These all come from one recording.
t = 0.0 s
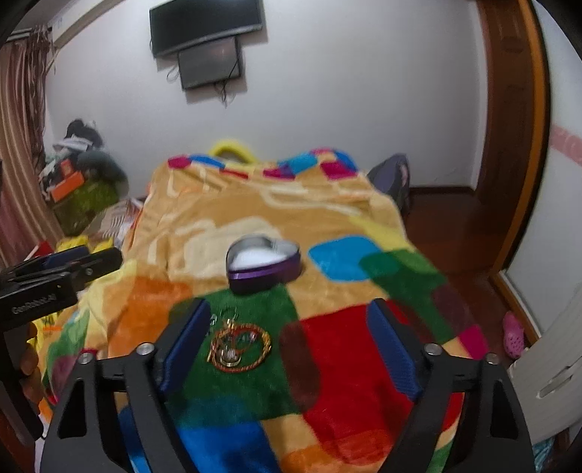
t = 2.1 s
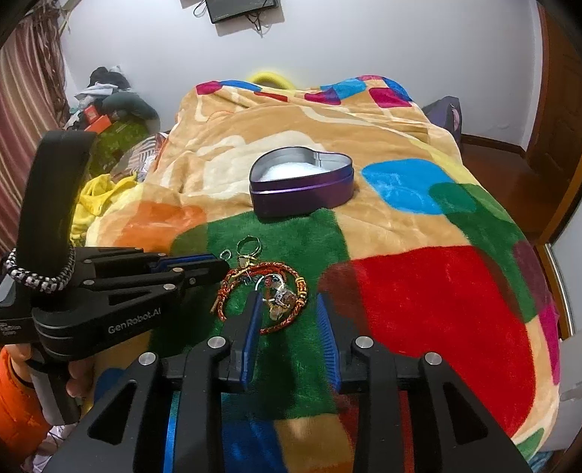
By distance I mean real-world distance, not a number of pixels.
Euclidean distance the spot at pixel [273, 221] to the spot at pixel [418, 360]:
16 cm
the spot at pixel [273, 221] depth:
21 cm
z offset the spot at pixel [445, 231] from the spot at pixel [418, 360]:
9 cm
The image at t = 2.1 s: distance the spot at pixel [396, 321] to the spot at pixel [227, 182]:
24 cm
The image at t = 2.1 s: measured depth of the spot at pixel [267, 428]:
9 cm
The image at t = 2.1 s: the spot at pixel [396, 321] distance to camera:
12 cm
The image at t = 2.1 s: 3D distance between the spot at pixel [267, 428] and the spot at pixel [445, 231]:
19 cm
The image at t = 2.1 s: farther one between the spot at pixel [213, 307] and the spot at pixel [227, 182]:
The spot at pixel [227, 182]
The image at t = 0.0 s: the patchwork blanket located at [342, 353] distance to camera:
19 cm
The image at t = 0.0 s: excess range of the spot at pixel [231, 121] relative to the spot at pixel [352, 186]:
65 cm
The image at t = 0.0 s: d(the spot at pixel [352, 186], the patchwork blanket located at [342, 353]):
59 cm
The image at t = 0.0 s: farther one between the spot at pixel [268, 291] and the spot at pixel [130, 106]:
The spot at pixel [130, 106]
